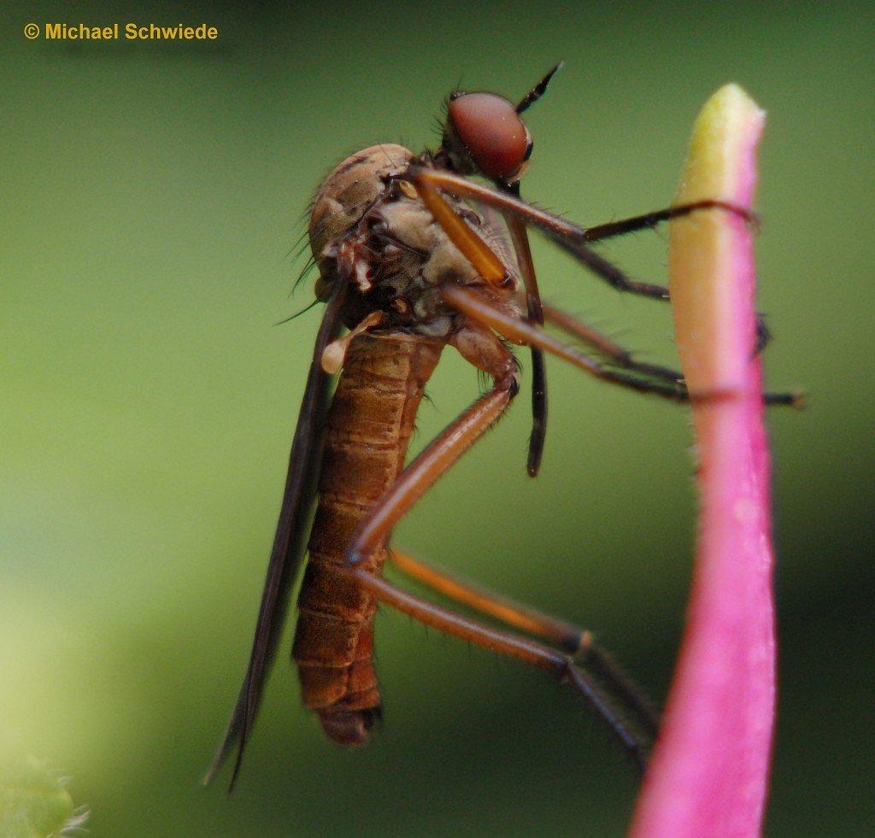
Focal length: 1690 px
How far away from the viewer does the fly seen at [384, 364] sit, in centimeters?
2.7
